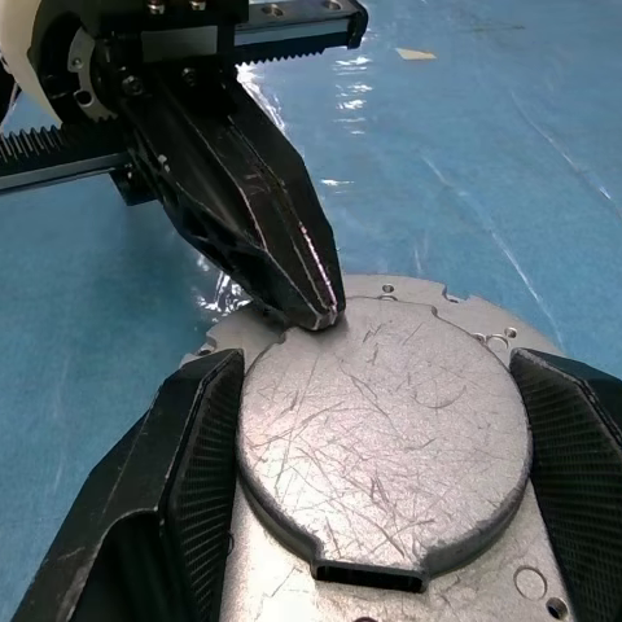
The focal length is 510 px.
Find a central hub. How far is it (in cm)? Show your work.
Pixel: (386, 450)
Edges: (281, 342), (485, 546)
Span in the image = √((485 − 281)² + (546 − 342)²) = 288 px
True span ≈ 5.0 cm
Distance from the camera = focal length × true span / span in the image = 510 × 5.0 / 288 = 8.9 cm
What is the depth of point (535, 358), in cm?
9.3
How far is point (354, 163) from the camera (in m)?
0.249
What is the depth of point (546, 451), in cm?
8.4
